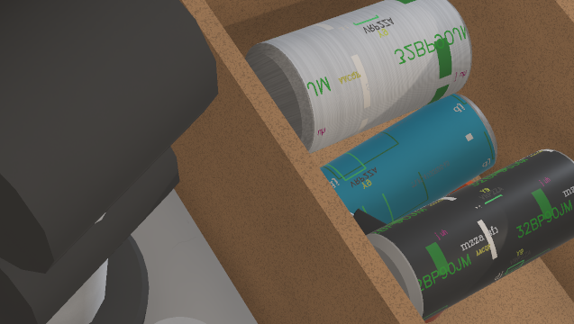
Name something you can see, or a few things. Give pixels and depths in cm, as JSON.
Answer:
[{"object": "can", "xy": [414, 159], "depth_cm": 59.1}]

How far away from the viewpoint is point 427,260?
1.688 ft

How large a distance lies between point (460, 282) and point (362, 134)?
19.9cm

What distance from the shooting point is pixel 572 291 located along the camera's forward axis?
0.665m

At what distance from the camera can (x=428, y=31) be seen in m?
0.572

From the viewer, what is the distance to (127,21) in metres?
0.376

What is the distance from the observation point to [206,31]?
514 millimetres

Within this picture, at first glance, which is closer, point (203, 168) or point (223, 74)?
point (223, 74)

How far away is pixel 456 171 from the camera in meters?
0.600

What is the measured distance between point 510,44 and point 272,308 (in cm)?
21.2

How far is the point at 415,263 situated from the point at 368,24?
5.39 inches

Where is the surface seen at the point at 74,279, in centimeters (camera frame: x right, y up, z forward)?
(-9.3, -5.1, 45.4)

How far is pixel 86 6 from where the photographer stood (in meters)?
0.374

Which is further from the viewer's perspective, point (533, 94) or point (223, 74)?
point (533, 94)

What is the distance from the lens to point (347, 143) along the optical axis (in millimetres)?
696

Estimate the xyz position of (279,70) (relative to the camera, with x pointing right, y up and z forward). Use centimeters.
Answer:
(-0.4, 4.8, 53.6)

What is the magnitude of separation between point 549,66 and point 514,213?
0.104 m
